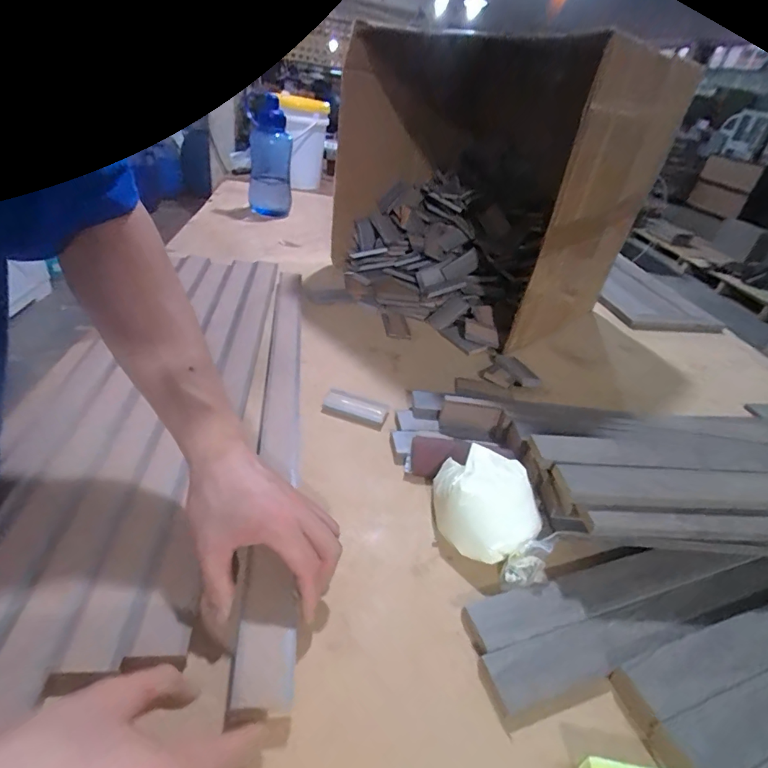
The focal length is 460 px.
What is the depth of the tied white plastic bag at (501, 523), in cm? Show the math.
Edge pixels: (502, 456), (502, 586)
Real size ≈ 12.8 cm
Apparent size = 586 - 456 = 130 px
Depth = focal length × real size / apparent size = 460 × 12.8 / 130 = 45.3 cm
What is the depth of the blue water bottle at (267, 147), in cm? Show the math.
Edge pixels: (271, 92), (269, 217)
Real size ≈ 30.9 cm
Apparent size = √((271 - 269)² + (217 - 92)²) = 125 px
Depth = focal length × real size / apparent size = 460 × 30.9 / 125 = 113.7 cm
